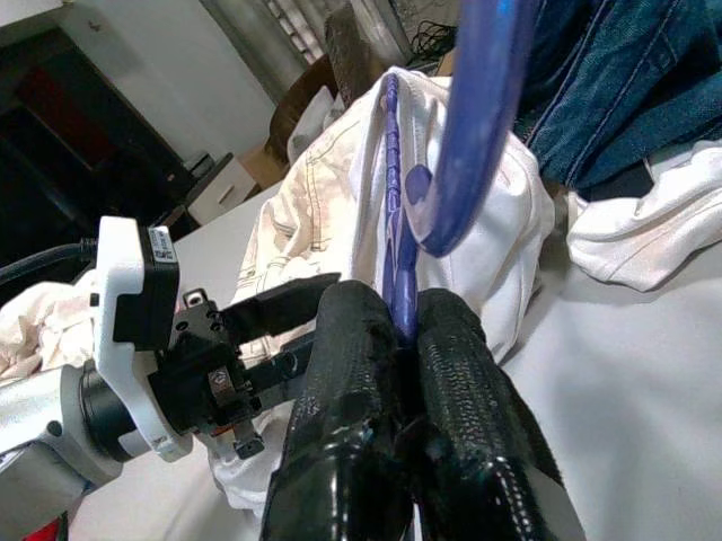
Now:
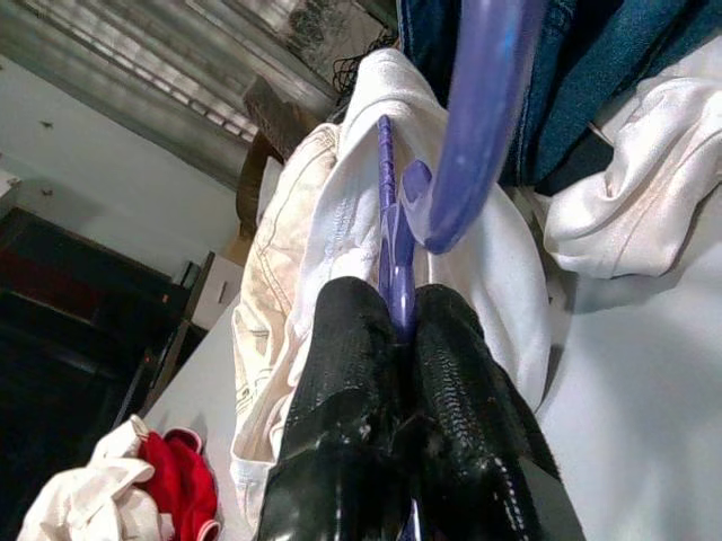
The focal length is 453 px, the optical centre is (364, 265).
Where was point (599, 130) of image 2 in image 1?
[650, 166]
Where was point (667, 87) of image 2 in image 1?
[717, 151]
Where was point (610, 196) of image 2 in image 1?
[637, 216]
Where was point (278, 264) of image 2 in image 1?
[322, 176]
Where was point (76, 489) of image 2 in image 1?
[61, 300]
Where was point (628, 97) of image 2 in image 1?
[685, 149]
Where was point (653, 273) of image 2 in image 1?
[639, 287]
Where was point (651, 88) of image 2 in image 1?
[705, 148]
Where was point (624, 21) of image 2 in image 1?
[711, 86]
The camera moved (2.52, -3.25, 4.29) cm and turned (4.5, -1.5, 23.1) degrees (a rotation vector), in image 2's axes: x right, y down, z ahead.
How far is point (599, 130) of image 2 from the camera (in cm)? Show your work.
Match in image 1: (650, 166)
Lens distortion: small
With the camera's turn undone = (650, 166) rotated by (-4.5, 1.5, -23.1) degrees = (605, 95)
Parallax in y = 95 − 130 = -35 px
Pixels from centre = 95 − 265 = -170 px
Depth = (focal length × move down − pixels from centre × move ahead) ÷ parallax = (453 × (-3.25) − (-170) × 4.29) ÷ (-35) = (-1472.25 − (-729.3)) ÷ (-35) = -742.95 ÷ (-35) = 21.2 cm
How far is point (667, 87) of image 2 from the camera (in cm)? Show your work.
Match in image 1: (717, 151)
Lens distortion: small
With the camera's turn undone = (717, 151) rotated by (-4.5, 1.5, -23.1) degrees = (660, 56)
Parallax in y = 56 − 87 = -31 px
Pixels from centre = 56 − 265 = -209 px
Depth = (focal length × move down − pixels from centre × move ahead) ÷ parallax = (453 × (-3.25) − (-209) × 4.29) ÷ (-31) = (-1472.25 − (-896.61)) ÷ (-31) = -575.64 ÷ (-31) = 18.6 cm
